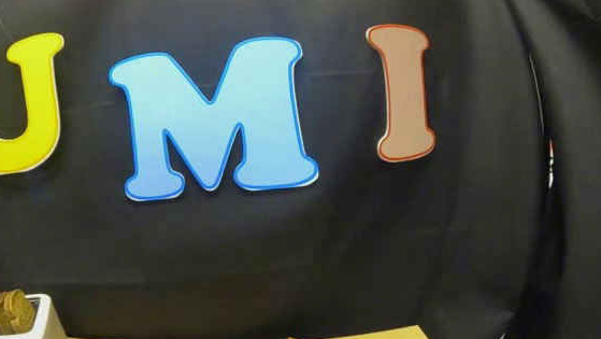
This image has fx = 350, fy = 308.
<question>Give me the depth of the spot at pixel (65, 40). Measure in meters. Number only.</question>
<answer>0.546</answer>
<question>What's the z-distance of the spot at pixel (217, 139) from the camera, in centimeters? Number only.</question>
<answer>60.6</answer>
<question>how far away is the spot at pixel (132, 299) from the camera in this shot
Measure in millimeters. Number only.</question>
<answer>588</answer>
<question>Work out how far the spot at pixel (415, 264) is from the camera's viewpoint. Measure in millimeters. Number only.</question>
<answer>700</answer>
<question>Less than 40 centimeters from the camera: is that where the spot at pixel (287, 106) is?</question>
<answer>No</answer>
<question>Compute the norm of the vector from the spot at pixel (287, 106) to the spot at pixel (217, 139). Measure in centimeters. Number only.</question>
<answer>14.5</answer>
